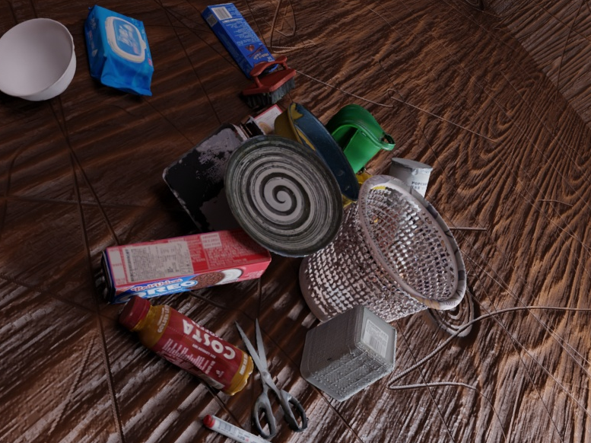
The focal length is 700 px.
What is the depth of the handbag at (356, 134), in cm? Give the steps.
Opposite edges: (340, 108), (374, 156)
Real size: about 11.0 cm
Apparent size = sqrt((374 - 340)^2 + (156 - 108)^2) = 59 px
Distance = focal length * real size / apparent size = 700 * 11.0 / 59 = 130.5 cm
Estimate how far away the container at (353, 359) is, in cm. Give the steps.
Opposite edges: (305, 380), (393, 326)
Real size: about 14.9 cm
Apparent size = sqrt((393 - 305)^2 + (380 - 326)^2) = 103 px
Distance = focal length * real size / apparent size = 700 * 14.9 / 103 = 101.3 cm
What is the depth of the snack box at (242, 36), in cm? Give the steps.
Opposite edges: (202, 11), (251, 76)
Real size: about 15.8 cm
Apparent size = sqrt((251 - 202)^2 + (76 - 11)^2) = 81 px
Distance = focal length * real size / apparent size = 700 * 15.8 / 81 = 136.5 cm
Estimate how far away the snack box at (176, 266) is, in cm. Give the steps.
Opposite edges: (104, 276), (266, 250)
Real size: about 20.9 cm
Apparent size = sqrt((266 - 104)^2 + (276 - 250)^2) = 164 px
Distance = focal length * real size / apparent size = 700 * 20.9 / 164 = 89.2 cm
